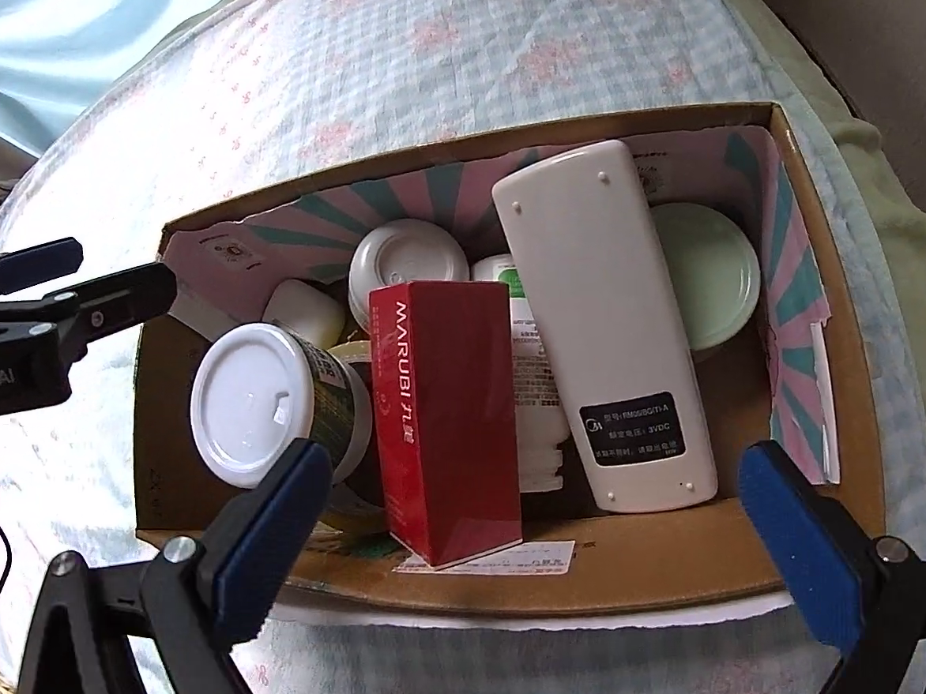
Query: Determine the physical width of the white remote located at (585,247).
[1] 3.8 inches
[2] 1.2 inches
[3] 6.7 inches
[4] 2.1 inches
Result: [4] 2.1 inches
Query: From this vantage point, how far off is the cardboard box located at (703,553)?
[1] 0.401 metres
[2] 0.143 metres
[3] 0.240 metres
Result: [2] 0.143 metres
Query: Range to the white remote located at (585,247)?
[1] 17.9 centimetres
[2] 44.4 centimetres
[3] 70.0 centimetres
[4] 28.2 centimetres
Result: [1] 17.9 centimetres
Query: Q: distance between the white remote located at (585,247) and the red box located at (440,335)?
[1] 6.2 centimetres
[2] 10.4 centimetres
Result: [1] 6.2 centimetres
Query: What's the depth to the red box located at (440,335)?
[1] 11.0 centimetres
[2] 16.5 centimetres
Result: [2] 16.5 centimetres
